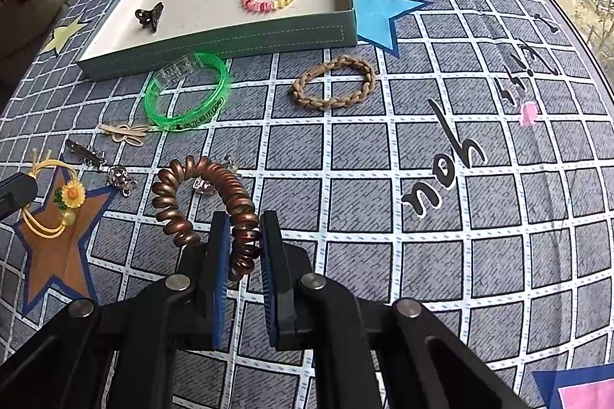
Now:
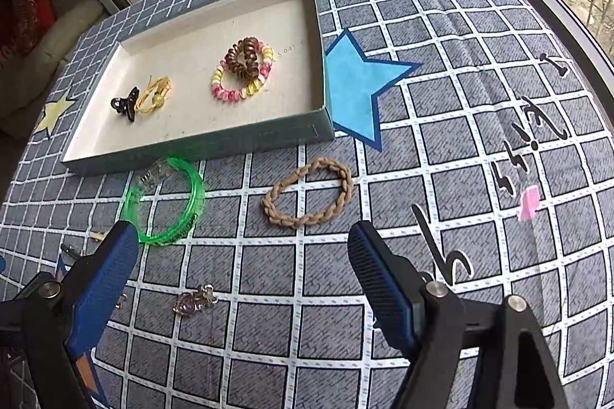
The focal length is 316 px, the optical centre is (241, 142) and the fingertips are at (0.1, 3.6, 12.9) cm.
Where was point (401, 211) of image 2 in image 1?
[419, 103]
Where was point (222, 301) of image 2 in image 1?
[246, 178]
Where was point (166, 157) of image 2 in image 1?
[193, 52]
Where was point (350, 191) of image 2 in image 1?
[373, 83]
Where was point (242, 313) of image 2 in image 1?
[268, 188]
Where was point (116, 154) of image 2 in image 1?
[140, 48]
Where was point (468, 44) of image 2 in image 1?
out of view
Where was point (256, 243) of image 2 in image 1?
[284, 122]
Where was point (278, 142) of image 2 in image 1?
[305, 44]
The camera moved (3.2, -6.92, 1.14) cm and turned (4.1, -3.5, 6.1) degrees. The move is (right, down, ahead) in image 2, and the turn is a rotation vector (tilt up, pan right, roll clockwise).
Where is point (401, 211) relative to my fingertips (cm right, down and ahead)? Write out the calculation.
In image 1: (419, 103)
Lens distortion: too large to triangulate
Depth by eye ≈ 17.2 cm
Right of the camera ≈ 9.8 cm
Down from the camera ≈ 4.2 cm
From the fingertips = (right, down, depth) - fingertips = (9.8, 4.2, 17.2) - (0.1, 3.6, 12.9) = (9.7, 0.6, 4.3) cm
Would the fingertips close on that exact spot? no
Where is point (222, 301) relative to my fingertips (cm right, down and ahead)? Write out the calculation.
In image 1: (246, 178)
Lens distortion: too large to triangulate
Depth by eye ≈ 19.1 cm
Right of the camera ≈ -1.3 cm
Down from the camera ≈ 10.6 cm
From the fingertips = (right, down, depth) - fingertips = (-1.3, 10.6, 19.1) - (0.1, 3.6, 12.9) = (-1.4, 7.0, 6.2) cm
Would the fingertips close on that exact spot? no
